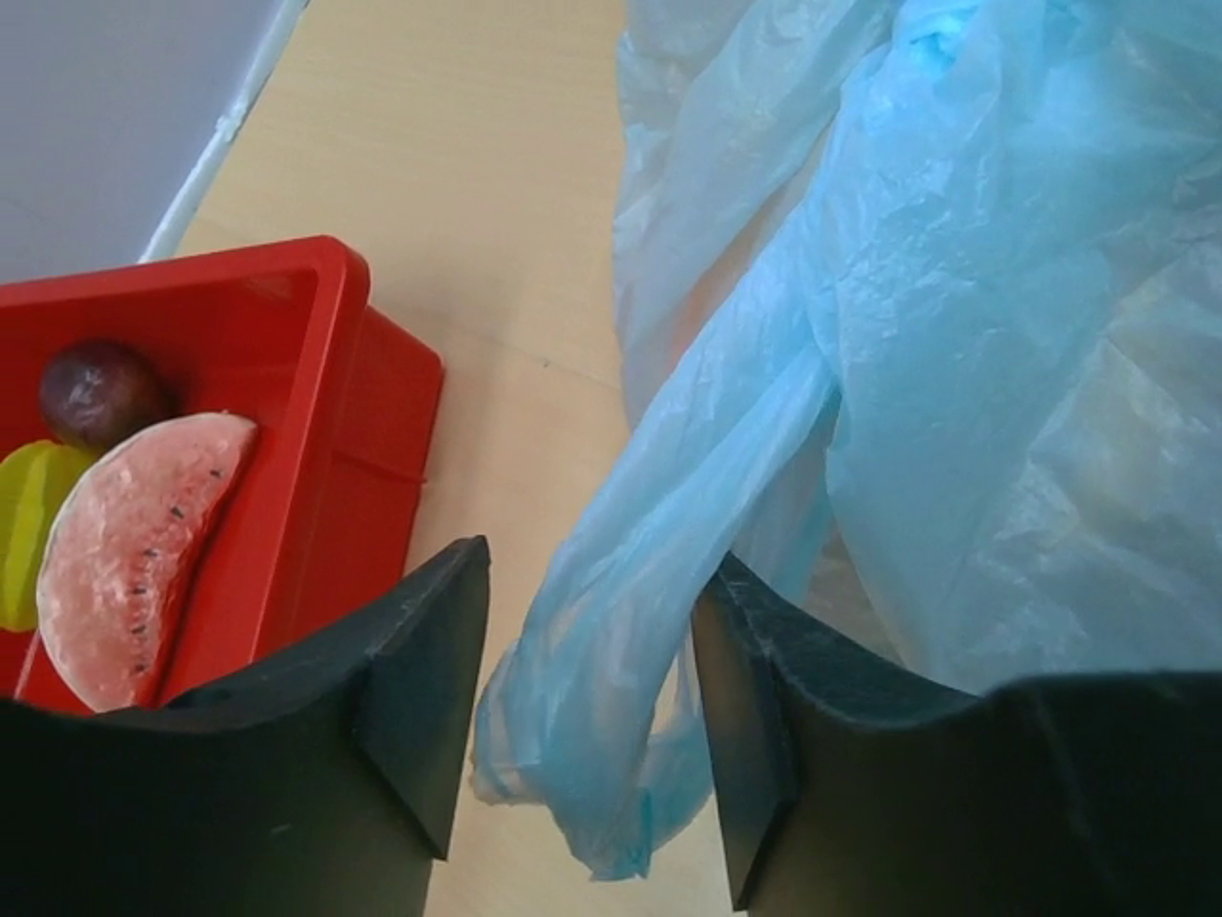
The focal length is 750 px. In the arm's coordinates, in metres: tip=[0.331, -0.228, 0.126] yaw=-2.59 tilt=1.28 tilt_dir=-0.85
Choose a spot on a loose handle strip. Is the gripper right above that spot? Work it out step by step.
Loose handle strip: at (640, 575)
Where the gripper would land: (765, 621)
Error right in the picture ≈ 0.026 m, after correcting for the viewing angle (in raw pixels, the point is left of the landing spot)
Error up in the picture ≈ -0.013 m, after correcting for the viewing angle (in raw pixels, the point is above the landing spot)
Picture right, in the arm's axes = (cos(yaw), sin(yaw)) = (cos(-2.59), sin(-2.59)) = (-0.852, -0.524)
Picture up, in the arm's axes = (-sin(yaw), cos(yaw)) = (0.524, -0.852)
Move = error right × picture right + error up × picture up = 0.026 × (-0.852, -0.524) + (-0.013) × (0.524, -0.852) = (-0.029, -0.003) m
Goal = tip + move = (0.331, -0.228) + (-0.029, -0.003) = (0.302, -0.231) m
Distance to move = √((-0.029)² + (-0.003)²) = 0.029 m
Lined up (within 0.02 m)? 0.029 ≥ 0.02, so no
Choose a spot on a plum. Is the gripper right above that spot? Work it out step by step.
Plum: at (96, 392)
Where the gripper would land: (765, 621)
Error right in the picture ≈ -0.304 m
Error up in the picture ≈ 0.122 m
Picture right, in the arm's axes = (cos(yaw), sin(yaw)) = (cos(-2.59), sin(-2.59)) = (-0.852, -0.524)
Picture up, in the arm's axes = (-sin(yaw), cos(yaw)) = (0.524, -0.852)
Move = error right × picture right + error up × picture up = -0.304 × (-0.852, -0.524) + 0.122 × (0.524, -0.852) = (0.323, 0.055) m
Goal = tip + move = (0.331, -0.228) + (0.323, 0.055) = (0.654, -0.173) m
Distance to move = √(0.323² + 0.055²) = 0.328 m
Lined up (within 0.02 m)? 0.328 ≥ 0.02, so no
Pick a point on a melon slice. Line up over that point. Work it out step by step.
Melon slice: at (132, 554)
Where the gripper would land: (765, 621)
Error right in the picture ≈ -0.283 m
Error up in the picture ≈ 0.044 m
Picture right, in the arm's axes = (cos(yaw), sin(yaw)) = (cos(-2.59), sin(-2.59)) = (-0.852, -0.524)
Picture up, in the arm's axes = (-sin(yaw), cos(yaw)) = (0.524, -0.852)
Move = error right × picture right + error up × picture up = -0.283 × (-0.852, -0.524) + 0.044 × (0.524, -0.852) = (0.264, 0.111) m
Goal = tip + move = (0.331, -0.228) + (0.264, 0.111) = (0.595, -0.117) m
Distance to move = √(0.264² + 0.111²) = 0.286 m
Lined up before moving (within 0.02 m)? 0.286 ≥ 0.02, so no
